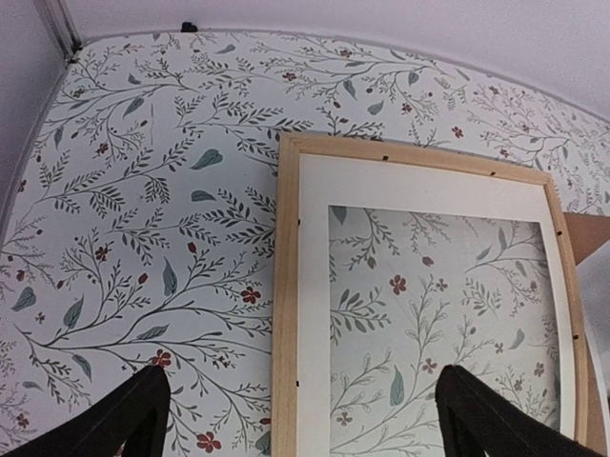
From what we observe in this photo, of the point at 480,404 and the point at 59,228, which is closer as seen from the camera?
the point at 480,404

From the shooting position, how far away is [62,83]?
0.312 meters

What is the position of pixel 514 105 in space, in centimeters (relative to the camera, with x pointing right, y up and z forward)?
(32.6, 18.3, 40.4)

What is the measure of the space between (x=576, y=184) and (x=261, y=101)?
1.523 feet

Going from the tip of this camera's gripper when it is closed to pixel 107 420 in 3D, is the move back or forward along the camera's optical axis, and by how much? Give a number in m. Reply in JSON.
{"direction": "back", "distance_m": 0.035}

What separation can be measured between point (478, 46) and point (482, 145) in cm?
18.8

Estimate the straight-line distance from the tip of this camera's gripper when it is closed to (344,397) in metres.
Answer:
0.168

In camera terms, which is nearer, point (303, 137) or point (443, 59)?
point (303, 137)

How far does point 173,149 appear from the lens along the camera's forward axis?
29.6cm

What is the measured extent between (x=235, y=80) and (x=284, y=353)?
0.946ft

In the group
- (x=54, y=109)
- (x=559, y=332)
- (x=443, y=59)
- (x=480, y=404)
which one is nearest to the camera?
(x=480, y=404)

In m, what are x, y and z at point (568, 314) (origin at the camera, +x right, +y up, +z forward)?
(0.295, -0.100, 0.266)

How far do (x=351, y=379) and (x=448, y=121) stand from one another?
313 millimetres

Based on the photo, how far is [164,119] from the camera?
308mm

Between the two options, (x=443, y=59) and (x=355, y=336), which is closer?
(x=355, y=336)

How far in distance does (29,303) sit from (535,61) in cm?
75.5

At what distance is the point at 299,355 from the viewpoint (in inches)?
9.14

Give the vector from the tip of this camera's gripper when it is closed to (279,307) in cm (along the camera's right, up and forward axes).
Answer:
(-1.6, -0.9, 13.7)

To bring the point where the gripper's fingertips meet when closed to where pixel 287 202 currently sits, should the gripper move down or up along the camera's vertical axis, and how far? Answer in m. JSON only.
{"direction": "up", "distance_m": 0.069}

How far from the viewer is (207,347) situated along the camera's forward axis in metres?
0.235

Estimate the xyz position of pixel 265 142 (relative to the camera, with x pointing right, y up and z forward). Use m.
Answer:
(-0.036, 0.080, 0.311)

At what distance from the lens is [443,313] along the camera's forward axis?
270mm

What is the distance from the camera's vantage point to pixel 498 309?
27.8cm

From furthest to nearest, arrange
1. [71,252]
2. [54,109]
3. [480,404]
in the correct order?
[54,109] → [71,252] → [480,404]

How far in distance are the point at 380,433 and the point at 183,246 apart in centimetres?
22.9

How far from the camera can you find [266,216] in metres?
0.282

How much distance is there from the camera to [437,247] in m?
0.294
